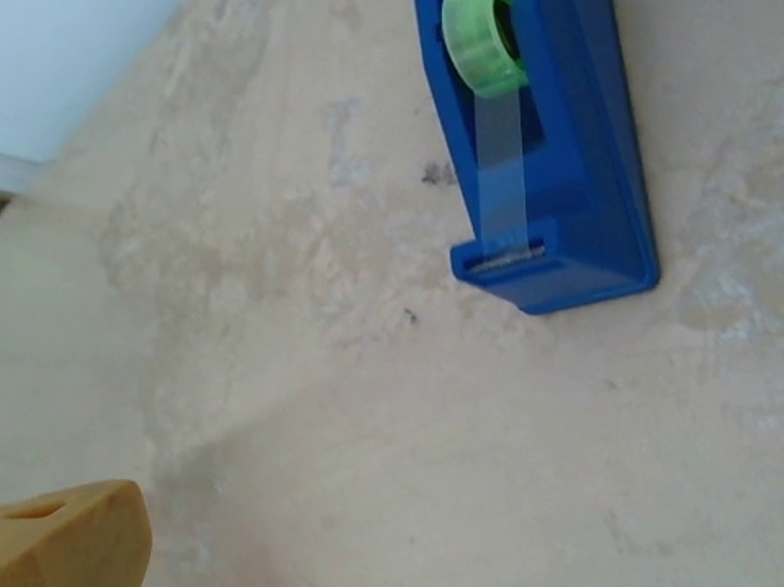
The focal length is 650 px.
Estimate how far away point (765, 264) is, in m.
0.229
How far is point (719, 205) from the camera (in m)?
0.240
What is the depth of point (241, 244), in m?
0.413
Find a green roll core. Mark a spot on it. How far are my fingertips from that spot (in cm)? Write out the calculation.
Where the fingertips would meet: pixel (473, 513), depth ≈ 9.4 cm
Green roll core: pixel (482, 46), depth ≈ 22.0 cm
Forward = object depth − fingertip depth = 22.0 − 9.4 = 12.6 cm
Right of the fingertips ≈ 0.4 cm
Down from the fingertips ≈ -11.4 cm
Total distance = √(forward² + right² + down²) = √(12.6² + 0.4² + (-11.4)²) = 17.0 cm
